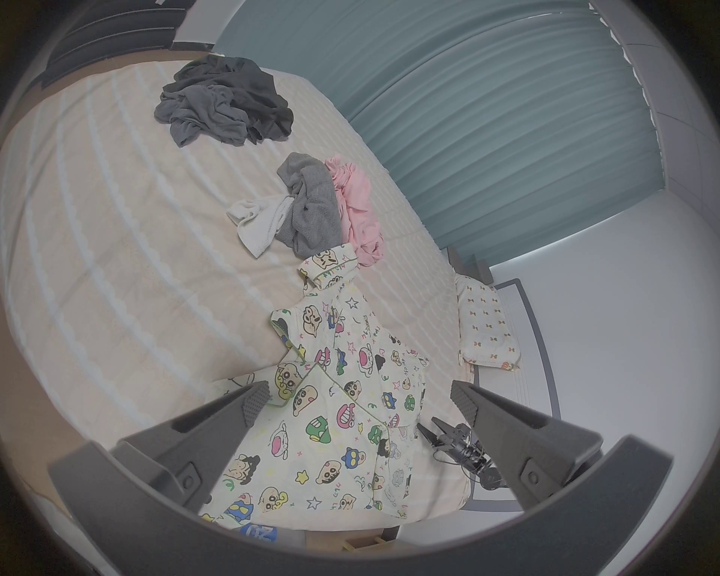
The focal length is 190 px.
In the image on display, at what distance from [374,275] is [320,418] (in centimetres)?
38.8

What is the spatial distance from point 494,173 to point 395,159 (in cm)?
74.2

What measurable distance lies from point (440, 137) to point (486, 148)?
337 mm

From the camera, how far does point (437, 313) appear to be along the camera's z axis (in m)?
0.83

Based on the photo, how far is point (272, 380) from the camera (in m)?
0.22

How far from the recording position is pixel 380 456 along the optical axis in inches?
13.23

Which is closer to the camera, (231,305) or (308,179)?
(231,305)

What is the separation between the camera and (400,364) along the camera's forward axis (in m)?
0.50

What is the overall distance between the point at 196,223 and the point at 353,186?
30.9 centimetres

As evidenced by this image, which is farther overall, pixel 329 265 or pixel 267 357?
pixel 329 265

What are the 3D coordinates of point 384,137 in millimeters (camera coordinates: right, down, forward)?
(190, -1091, 1185)

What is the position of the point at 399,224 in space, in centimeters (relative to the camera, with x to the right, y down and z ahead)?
(19.3, -29.4, 87.0)

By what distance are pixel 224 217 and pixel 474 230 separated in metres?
1.74

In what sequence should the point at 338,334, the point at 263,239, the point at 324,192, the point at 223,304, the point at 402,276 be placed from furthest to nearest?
the point at 402,276 → the point at 338,334 → the point at 324,192 → the point at 263,239 → the point at 223,304

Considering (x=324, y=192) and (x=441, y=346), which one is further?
(x=441, y=346)

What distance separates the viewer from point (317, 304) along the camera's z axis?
32.2 centimetres

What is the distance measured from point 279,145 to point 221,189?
10.52 inches

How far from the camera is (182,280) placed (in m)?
0.21

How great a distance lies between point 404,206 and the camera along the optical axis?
1055 mm

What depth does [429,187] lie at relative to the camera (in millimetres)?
1345

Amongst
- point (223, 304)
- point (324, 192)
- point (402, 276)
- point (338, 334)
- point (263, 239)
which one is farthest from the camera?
point (402, 276)

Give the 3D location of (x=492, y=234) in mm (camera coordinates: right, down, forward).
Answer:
(1147, -457, 1432)

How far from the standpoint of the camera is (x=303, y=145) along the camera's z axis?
52.2 cm
